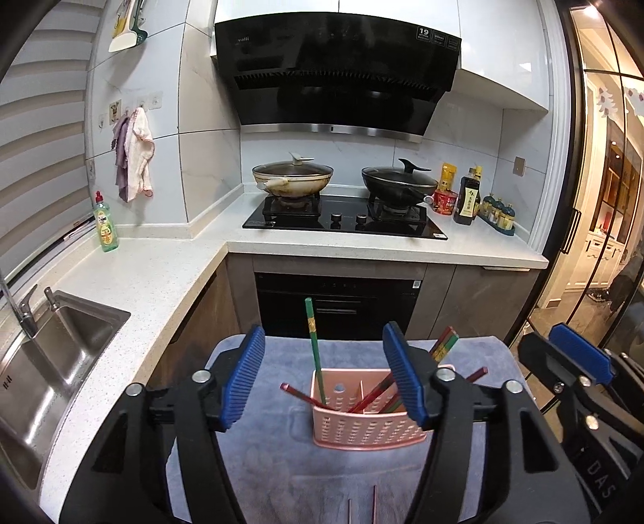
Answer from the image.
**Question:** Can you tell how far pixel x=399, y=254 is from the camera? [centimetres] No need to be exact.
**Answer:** 77

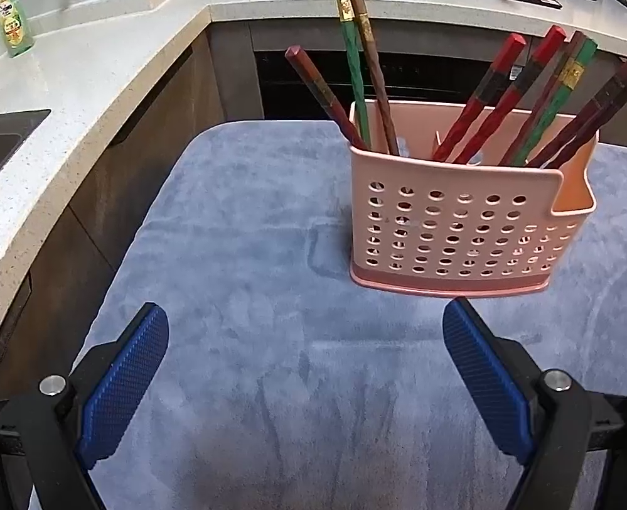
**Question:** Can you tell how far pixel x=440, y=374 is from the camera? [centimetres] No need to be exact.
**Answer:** 28

